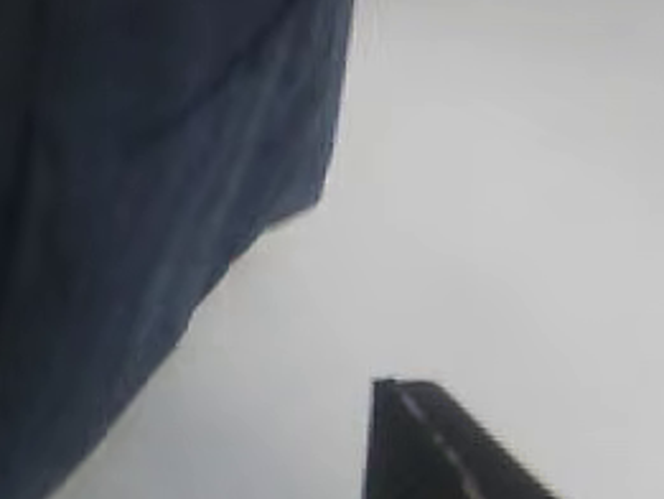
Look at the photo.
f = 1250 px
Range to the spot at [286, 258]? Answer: Approximately 26.2 centimeters.
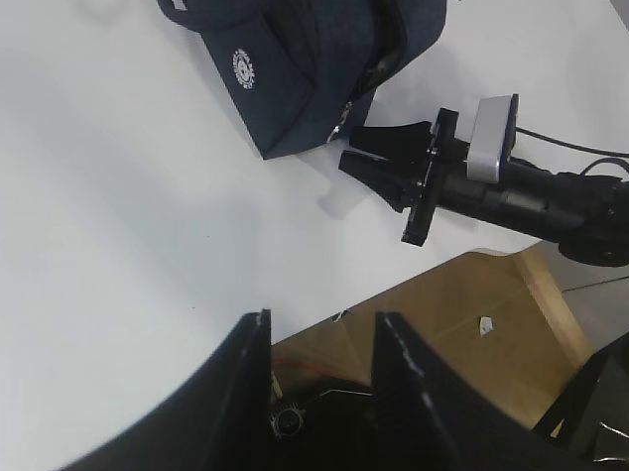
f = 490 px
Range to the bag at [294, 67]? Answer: Approximately 37.8 centimeters.
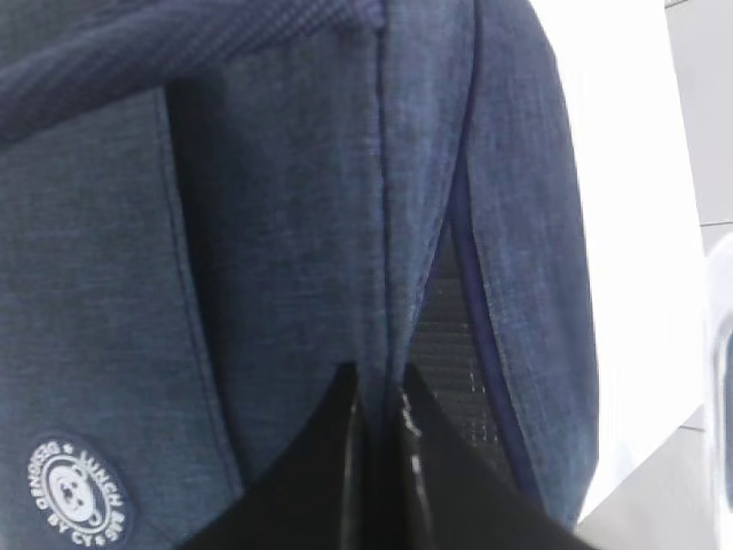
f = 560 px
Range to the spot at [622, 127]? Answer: Approximately 62.1 centimeters.
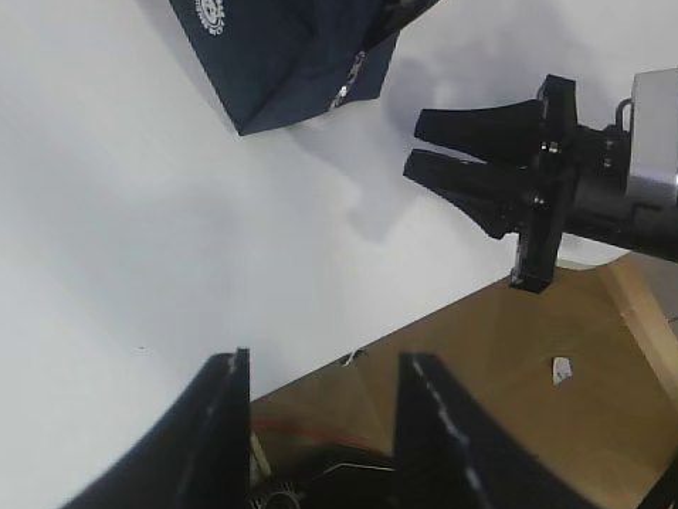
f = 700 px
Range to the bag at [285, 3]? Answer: Approximately 37.3 centimeters.
